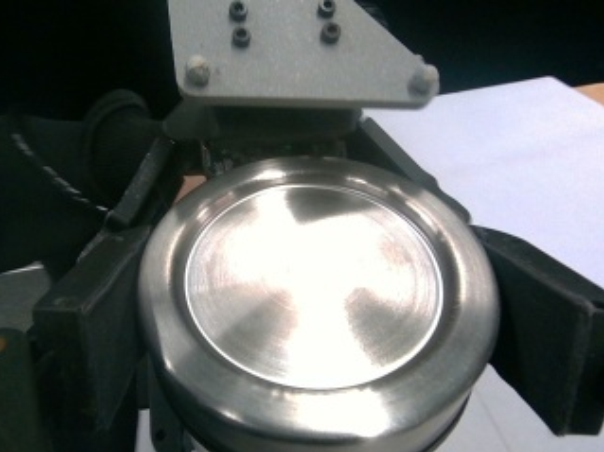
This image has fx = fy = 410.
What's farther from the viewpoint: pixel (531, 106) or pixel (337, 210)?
Pixel (531, 106) is the farther one.
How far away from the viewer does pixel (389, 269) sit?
That's 80 millimeters.
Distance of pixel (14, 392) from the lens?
Looks like 49 millimeters.
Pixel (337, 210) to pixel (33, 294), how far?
It comes to 1545 millimeters.
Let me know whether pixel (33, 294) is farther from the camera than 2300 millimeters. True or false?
False.
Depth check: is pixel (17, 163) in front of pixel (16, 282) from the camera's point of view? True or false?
True.
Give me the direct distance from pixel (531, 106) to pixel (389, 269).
I get 510 millimeters.
